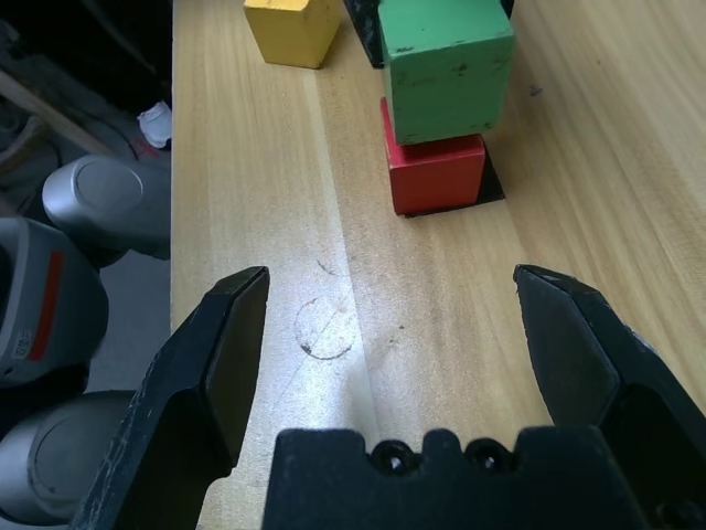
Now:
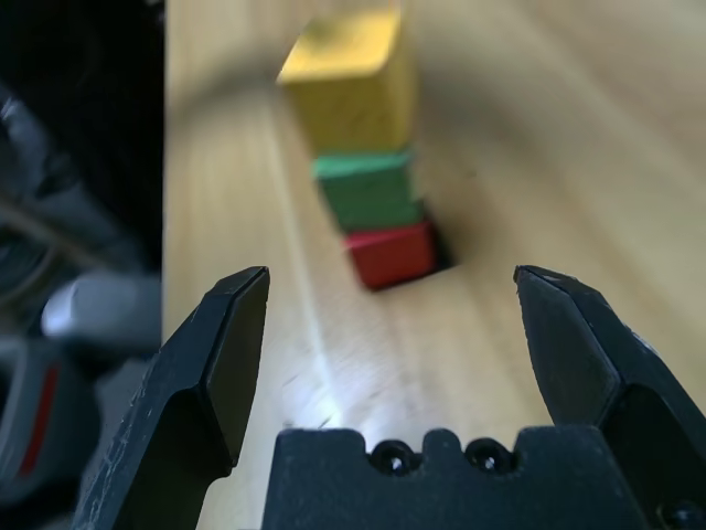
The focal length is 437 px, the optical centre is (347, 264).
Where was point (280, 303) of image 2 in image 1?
[303, 216]
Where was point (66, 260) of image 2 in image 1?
[53, 129]
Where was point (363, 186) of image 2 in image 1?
[428, 95]
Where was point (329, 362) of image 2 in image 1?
[354, 288]
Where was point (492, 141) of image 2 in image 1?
[561, 54]
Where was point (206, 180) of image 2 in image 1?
[221, 61]
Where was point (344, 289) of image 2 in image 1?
[375, 209]
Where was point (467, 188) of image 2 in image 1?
[525, 107]
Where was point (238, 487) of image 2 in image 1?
hidden
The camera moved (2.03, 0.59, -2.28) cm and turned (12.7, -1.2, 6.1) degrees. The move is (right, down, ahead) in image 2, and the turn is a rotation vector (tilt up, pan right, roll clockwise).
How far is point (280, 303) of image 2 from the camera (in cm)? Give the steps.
In image 1: (303, 216)
Lens distortion: small
Corrected for the turn = (303, 216) rotated by (-12.7, 1.2, -6.1) degrees = (313, 318)
Disparity in x = 313 - 280 = 33 px
Pixels from centre = 313 - 347 = -34 px
Depth = (focal length · move right - pixels from centre · move ahead) / disparity = (437 · 2.03 - (-34) · (-2.28)) / 33 = (887.11 - 77.52) / 33 = 809.59 / 33 = 24.5 cm
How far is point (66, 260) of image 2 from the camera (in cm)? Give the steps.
In image 1: (53, 129)
Lens distortion: small
Corrected for the turn = (53, 129) rotated by (-12.7, 1.2, -6.1) degrees = (69, 260)
Disparity in x = 69 - 66 = 3 px, too small to triangulate
Depth ≈ 128.9 cm
